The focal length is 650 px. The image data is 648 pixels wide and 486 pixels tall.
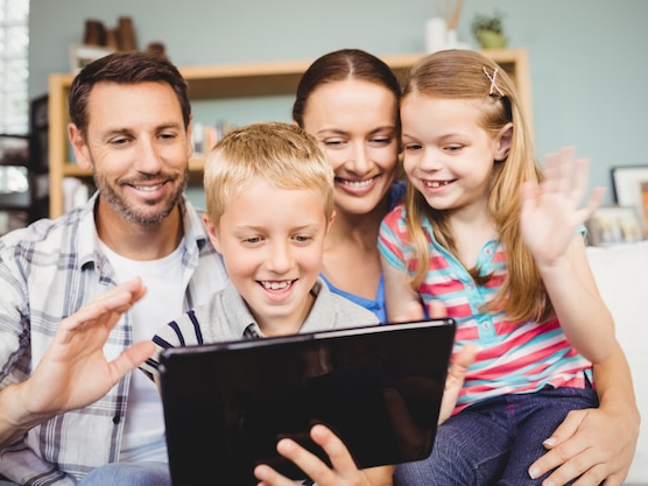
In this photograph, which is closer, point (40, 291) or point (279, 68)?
point (40, 291)

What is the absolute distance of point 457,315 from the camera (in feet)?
4.70

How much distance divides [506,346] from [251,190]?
65cm

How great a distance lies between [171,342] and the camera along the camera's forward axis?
3.86ft

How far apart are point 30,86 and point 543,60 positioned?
2980mm

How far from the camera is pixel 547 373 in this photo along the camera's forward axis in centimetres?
137

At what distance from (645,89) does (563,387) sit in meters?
2.79

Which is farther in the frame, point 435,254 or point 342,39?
point 342,39

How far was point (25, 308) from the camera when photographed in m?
1.41

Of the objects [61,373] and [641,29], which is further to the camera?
[641,29]

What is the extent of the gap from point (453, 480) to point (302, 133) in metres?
0.71

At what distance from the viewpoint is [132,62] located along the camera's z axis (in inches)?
62.8

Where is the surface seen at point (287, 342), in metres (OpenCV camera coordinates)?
(-0.05, 0.12, 0.82)

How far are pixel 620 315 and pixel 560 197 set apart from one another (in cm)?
55

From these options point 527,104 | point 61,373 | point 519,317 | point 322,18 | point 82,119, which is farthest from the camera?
point 322,18

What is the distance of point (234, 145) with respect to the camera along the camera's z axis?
124 cm

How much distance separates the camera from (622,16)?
3561mm

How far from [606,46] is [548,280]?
2917mm

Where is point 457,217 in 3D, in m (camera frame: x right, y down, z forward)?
(0.31, -0.06, 1.52)

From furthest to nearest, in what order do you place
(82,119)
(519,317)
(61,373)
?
(82,119), (519,317), (61,373)

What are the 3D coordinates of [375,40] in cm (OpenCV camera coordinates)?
(29, -113, 364)

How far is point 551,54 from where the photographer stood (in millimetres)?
3581

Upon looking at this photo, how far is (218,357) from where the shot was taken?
0.80 metres
